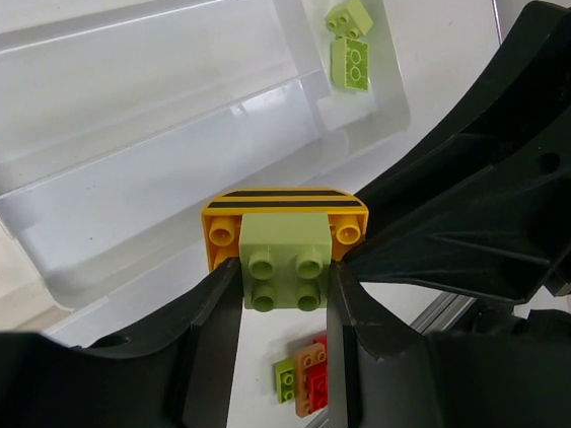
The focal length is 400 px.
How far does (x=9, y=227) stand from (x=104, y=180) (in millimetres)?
65

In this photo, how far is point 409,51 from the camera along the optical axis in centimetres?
46.4

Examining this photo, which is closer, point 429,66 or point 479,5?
point 429,66

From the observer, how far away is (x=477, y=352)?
33 mm

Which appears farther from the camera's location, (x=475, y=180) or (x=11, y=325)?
(x=11, y=325)

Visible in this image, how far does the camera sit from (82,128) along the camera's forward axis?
0.273 meters

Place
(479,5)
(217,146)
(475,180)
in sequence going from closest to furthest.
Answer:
(475,180)
(217,146)
(479,5)

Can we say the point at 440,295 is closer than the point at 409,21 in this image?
No

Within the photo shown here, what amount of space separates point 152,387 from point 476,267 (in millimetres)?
144

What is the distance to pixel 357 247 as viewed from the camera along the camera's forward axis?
0.504 ft

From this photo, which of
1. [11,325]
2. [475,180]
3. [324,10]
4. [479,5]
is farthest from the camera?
[479,5]

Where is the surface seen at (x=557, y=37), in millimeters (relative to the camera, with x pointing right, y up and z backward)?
(96, 63, -139)

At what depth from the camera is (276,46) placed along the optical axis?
35.6 cm

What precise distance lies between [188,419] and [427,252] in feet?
0.359

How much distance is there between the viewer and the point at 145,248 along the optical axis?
30.1cm

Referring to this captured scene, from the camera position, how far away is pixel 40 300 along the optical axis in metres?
0.265

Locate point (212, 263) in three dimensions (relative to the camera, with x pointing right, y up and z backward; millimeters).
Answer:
(-29, -20, -160)

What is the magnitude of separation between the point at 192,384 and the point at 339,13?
373 mm

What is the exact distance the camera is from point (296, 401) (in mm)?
365

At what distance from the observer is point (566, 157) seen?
0.398ft

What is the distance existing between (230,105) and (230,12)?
0.076 m

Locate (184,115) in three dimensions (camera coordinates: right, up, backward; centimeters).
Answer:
(-7.9, 7.7, -31.3)

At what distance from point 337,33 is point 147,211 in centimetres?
25.3
